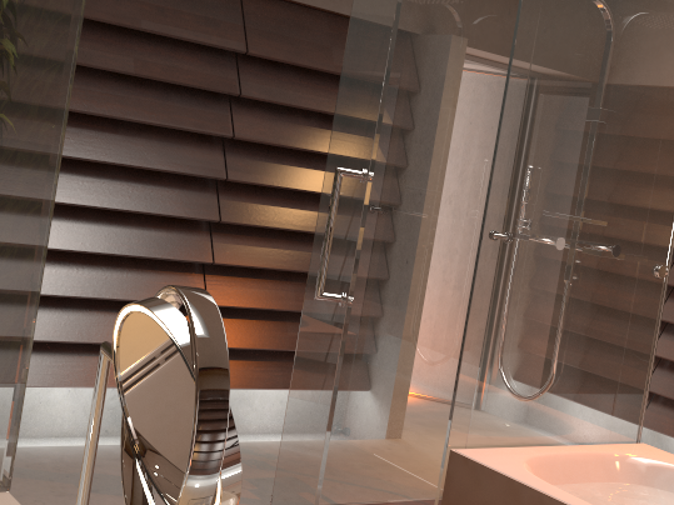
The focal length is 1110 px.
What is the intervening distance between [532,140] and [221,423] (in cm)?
276

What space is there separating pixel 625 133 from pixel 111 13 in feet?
7.17

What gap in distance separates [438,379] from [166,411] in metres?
3.74

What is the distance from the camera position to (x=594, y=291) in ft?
11.9

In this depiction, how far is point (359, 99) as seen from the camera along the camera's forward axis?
353 cm

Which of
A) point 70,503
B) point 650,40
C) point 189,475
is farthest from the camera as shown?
point 70,503

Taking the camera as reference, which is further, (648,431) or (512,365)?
(648,431)

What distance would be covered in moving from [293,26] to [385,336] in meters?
1.65

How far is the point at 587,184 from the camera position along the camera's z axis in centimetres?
354

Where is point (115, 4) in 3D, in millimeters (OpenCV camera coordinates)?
(-907, -1022, 4598)

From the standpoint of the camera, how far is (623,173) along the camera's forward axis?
11.9 feet

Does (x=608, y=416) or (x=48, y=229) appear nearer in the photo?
(x=48, y=229)

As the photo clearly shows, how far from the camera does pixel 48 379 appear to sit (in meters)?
4.67

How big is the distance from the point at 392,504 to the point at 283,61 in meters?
2.01

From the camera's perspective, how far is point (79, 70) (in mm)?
4611

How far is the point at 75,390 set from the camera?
4927 millimetres

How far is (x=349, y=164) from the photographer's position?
3.53 m

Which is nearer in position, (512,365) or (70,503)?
(512,365)

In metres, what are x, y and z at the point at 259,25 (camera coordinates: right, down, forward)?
(-0.35, -1.03, 5.01)

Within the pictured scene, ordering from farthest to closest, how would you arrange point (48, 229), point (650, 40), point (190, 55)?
1. point (190, 55)
2. point (650, 40)
3. point (48, 229)

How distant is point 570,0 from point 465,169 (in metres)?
1.14

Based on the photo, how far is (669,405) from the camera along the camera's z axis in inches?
225

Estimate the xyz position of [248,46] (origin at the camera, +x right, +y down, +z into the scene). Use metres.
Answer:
(-0.39, -0.91, 4.93)
